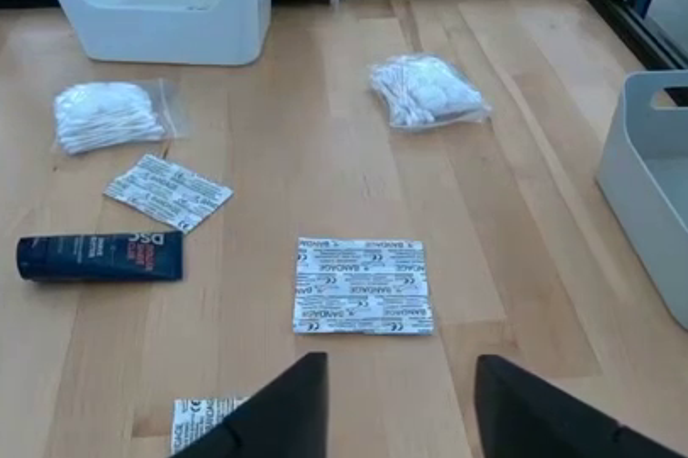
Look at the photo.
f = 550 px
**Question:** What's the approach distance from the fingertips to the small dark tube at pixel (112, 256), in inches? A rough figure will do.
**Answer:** 10 inches

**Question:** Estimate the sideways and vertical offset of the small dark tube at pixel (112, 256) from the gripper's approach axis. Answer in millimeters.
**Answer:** left 174 millimeters, down 55 millimeters

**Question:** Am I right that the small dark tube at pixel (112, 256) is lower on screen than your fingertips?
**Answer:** no

